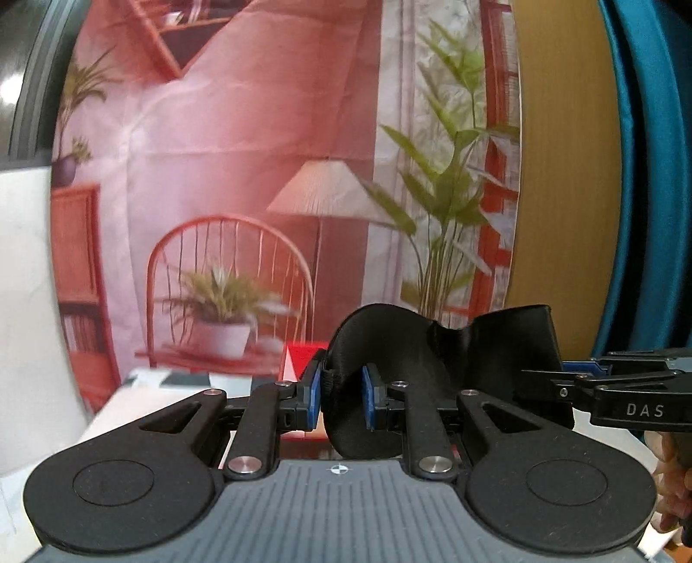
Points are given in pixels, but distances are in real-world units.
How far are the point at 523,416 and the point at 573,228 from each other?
81.9 cm

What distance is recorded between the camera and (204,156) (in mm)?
621

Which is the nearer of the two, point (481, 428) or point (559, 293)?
point (481, 428)

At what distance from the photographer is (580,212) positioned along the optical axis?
2.091 feet

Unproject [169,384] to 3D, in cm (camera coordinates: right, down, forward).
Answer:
(-34.2, 18.4, 56.7)

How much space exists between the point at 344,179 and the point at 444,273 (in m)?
0.323

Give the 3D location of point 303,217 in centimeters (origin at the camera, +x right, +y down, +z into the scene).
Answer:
(-7.9, -16.1, 68.5)

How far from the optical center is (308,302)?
2.428 ft

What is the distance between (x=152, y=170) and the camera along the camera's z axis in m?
0.610

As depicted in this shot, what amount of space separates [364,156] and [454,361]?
57.0 centimetres

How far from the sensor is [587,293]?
0.663 m

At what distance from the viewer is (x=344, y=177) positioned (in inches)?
26.36

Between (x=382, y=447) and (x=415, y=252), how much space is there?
63.1cm

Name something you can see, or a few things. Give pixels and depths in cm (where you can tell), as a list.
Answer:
- box (303, 357)
- printed backdrop (242, 152): 63.0 cm

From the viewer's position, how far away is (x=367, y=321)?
17.0 centimetres

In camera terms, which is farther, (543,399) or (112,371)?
(112,371)

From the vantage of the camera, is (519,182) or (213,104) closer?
(213,104)

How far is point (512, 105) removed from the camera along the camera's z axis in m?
0.648
